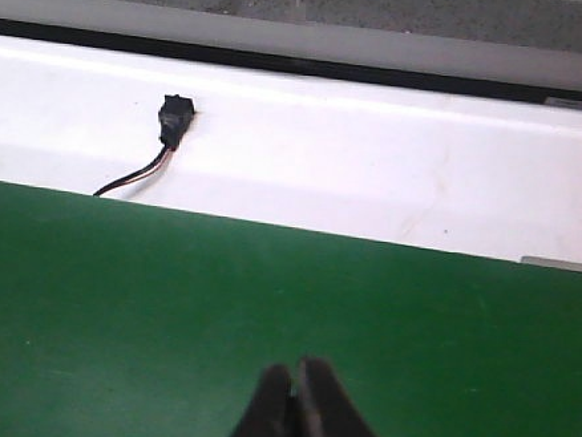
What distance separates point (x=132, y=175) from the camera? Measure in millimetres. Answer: 436 millimetres.
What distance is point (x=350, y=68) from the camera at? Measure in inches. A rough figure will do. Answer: 19 inches.
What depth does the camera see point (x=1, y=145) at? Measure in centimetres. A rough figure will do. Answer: 47 centimetres.
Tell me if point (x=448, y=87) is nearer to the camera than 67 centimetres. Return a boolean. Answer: True
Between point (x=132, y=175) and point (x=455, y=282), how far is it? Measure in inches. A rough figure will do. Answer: 9 inches.
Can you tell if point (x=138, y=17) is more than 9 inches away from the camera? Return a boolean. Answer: True
